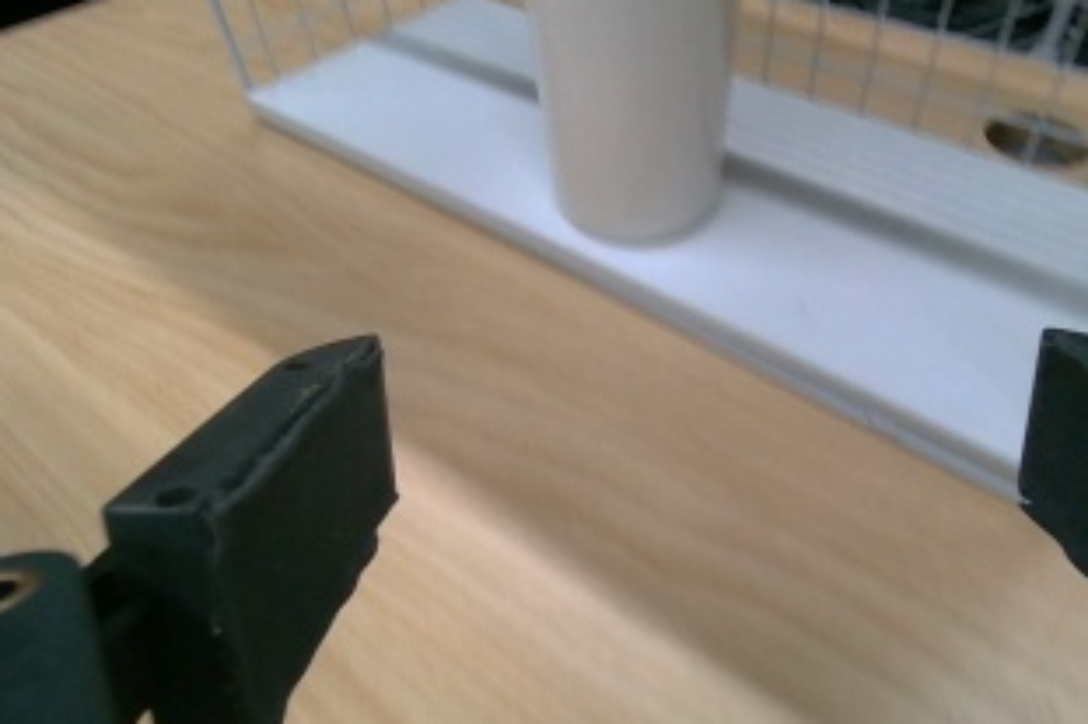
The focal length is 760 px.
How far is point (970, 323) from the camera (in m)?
0.256
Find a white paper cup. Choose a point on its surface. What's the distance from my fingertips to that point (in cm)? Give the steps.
Where the fingertips would meet: pixel (702, 355), depth ~ 11.2 cm
White paper cup: pixel (620, 138), depth ~ 25.0 cm
Ahead = object depth - fingertip depth = 25.0 - 11.2 = 13.8 cm
Right of the fingertips ~ -1.6 cm
Down from the fingertips ~ -6.3 cm
Distance = sqrt(ahead**2 + right**2 + down**2) = sqrt(13.8**2 + (-1.6)**2 + (-6.3)**2) = 15.3 cm
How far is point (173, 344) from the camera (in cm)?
27.4
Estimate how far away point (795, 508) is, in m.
0.225
